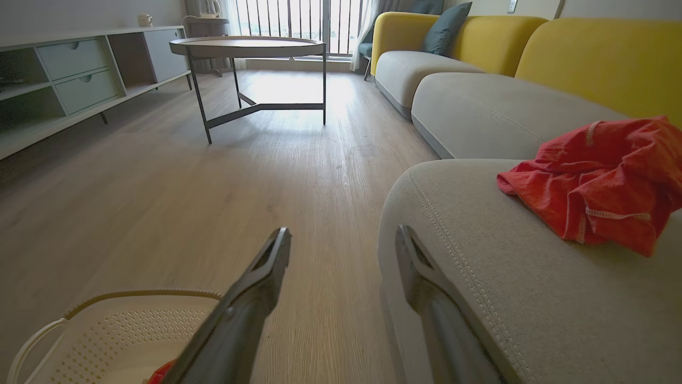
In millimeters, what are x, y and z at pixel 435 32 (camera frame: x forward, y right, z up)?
(2265, 818, 1363)

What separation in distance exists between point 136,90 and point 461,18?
2.362m

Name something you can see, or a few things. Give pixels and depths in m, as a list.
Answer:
- yellow backrest (602, 58): 0.988 m

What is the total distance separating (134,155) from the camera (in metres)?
1.258

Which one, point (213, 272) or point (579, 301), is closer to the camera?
point (579, 301)

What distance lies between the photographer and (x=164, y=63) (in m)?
1.848

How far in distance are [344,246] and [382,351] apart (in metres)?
0.307

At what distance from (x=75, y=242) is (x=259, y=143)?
830 mm

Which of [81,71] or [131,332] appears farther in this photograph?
[81,71]

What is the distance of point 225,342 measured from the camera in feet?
0.208

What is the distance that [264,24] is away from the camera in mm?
3259

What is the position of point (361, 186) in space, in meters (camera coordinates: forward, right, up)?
(1.065, 0.084, 0.017)

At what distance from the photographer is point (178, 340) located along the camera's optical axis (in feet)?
1.576

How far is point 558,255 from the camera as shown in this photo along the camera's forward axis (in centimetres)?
26.8

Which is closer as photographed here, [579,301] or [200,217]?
[579,301]

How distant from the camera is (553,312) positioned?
219 millimetres

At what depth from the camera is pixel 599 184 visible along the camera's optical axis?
0.258m

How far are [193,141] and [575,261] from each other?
5.143 feet
